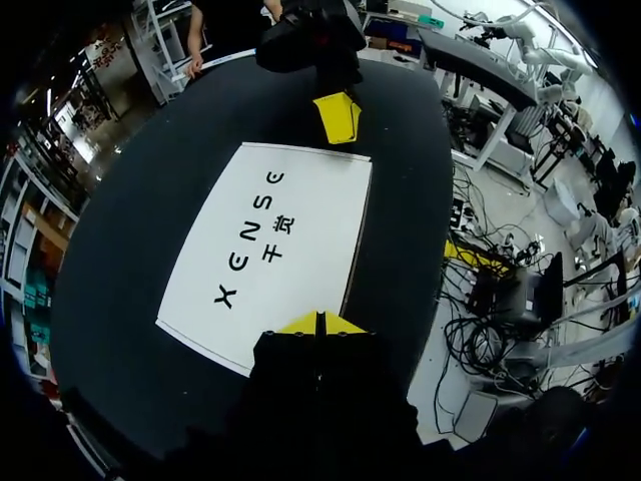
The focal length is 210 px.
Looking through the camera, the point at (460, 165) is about 122.3 cm away.
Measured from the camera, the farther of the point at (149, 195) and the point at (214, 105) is the point at (214, 105).
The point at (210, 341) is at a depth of 12.6 cm.
